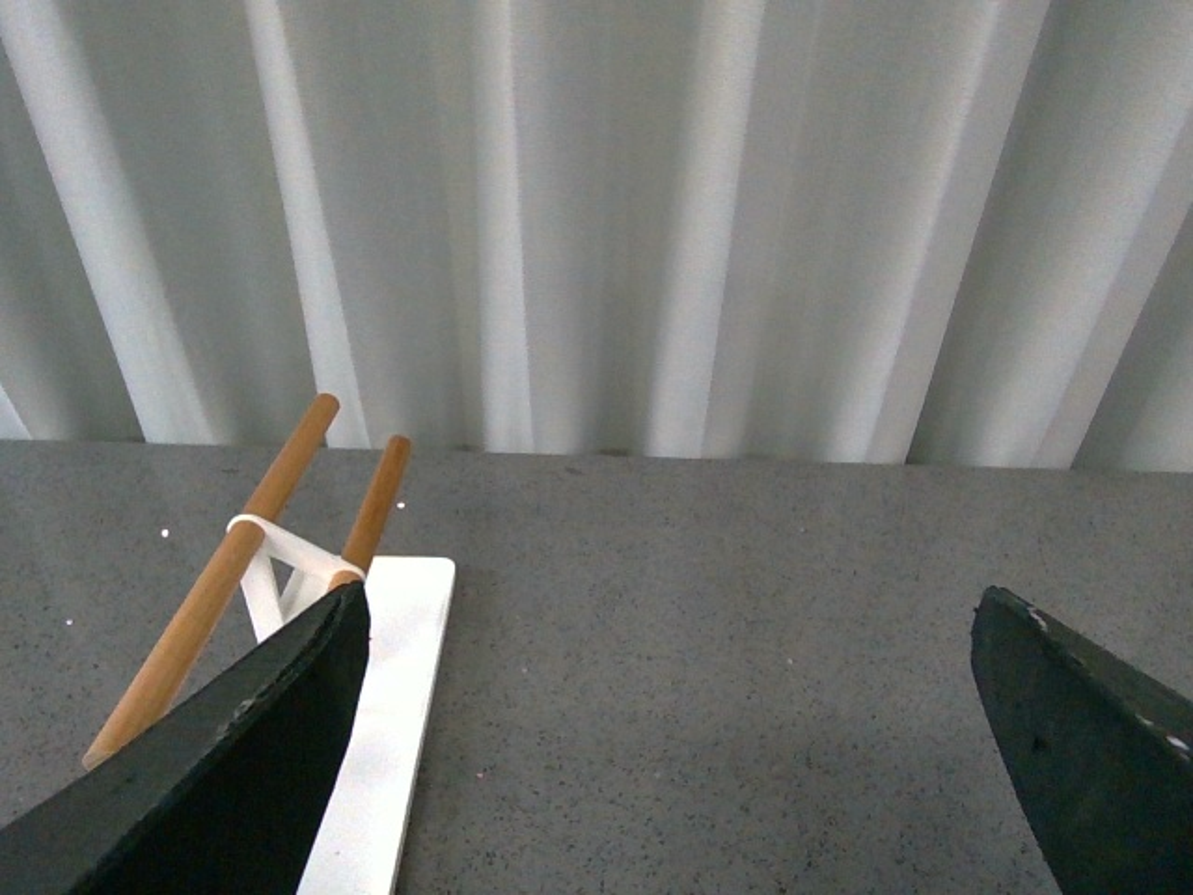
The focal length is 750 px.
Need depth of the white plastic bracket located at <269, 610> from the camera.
36.3 centimetres
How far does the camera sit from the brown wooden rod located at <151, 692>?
25.4 centimetres
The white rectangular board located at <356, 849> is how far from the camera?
34.5 centimetres
